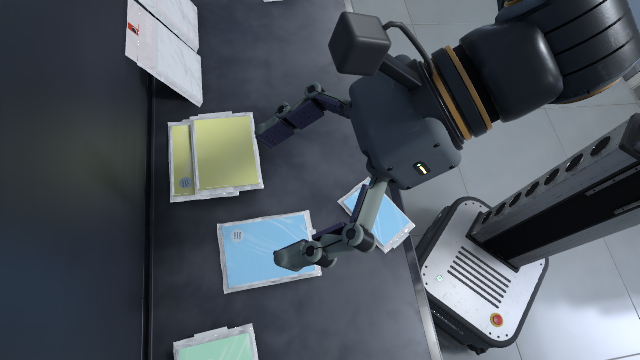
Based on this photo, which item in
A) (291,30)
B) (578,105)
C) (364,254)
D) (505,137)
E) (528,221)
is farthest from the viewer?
(578,105)

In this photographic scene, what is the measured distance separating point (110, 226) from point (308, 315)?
0.233m

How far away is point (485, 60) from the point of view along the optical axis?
0.225 metres

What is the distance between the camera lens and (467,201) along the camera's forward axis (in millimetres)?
1528

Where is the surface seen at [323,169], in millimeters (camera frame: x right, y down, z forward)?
(5, -14, 537)

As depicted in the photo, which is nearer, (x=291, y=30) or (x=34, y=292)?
(x=34, y=292)

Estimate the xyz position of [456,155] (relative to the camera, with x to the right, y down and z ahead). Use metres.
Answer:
(0.089, -0.016, 0.259)

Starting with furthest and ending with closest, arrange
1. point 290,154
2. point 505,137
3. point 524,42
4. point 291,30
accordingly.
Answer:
point 505,137
point 291,30
point 290,154
point 524,42

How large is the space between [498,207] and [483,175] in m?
0.563

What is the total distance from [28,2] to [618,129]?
43.30 inches

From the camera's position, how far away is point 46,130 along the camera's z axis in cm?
24.6

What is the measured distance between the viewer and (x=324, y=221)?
50.6 cm

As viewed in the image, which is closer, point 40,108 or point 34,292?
point 34,292

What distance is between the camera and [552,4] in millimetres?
208

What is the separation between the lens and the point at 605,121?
84.42 inches

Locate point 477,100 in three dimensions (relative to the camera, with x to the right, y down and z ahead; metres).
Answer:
(0.093, -0.047, 0.235)

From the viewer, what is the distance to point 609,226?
103.1 cm

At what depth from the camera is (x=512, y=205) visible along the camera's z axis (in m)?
1.242

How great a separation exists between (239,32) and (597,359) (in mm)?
1852

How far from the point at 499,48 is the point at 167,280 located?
403mm

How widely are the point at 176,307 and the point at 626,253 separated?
2.101 metres

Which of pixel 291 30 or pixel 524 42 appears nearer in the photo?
pixel 524 42

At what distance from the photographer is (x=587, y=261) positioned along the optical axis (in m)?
1.776
